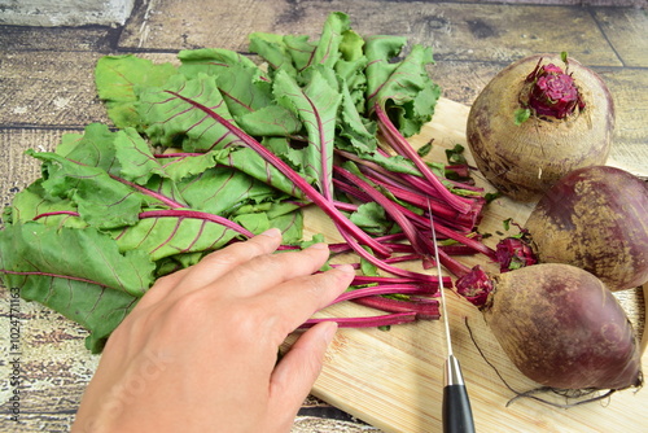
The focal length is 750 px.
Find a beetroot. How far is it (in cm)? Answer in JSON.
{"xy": [559, 326], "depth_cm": 39.3}
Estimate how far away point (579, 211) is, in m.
0.430
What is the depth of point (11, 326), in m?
0.446
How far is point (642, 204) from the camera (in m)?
0.423
